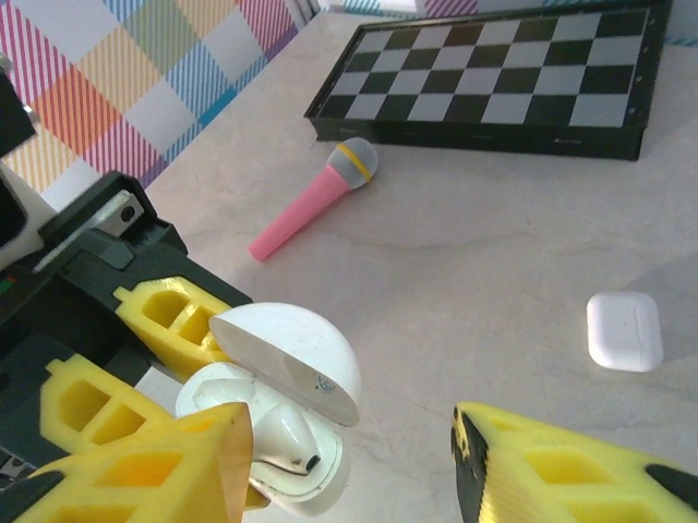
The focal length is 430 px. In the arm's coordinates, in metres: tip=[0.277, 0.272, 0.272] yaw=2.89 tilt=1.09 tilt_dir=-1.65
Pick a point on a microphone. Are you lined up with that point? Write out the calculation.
Microphone: at (311, 202)
Where the gripper would land if lowered straight down: (470, 515)
Gap right in the picture: about -0.118 m
Gap up in the picture: about 0.297 m
Picture right, in the arm's axes = (cos(yaw), sin(yaw)) = (cos(2.89), sin(2.89)) = (-0.969, 0.249)
Picture up, in the arm's axes = (-sin(yaw), cos(yaw)) = (-0.249, -0.969)
Move = gap right * picture right + gap up * picture up = -0.118 * (-0.969, 0.249) + 0.297 * (-0.249, -0.969) = (0.040, -0.317) m
Goal = tip + move = (0.277, 0.272) + (0.040, -0.317) = (0.317, -0.045) m
Distance to move = sqrt(0.040^2 + (-0.317)^2) = 0.320 m
Lined up (within 0.02 m)? 0.320 >= 0.02, so no
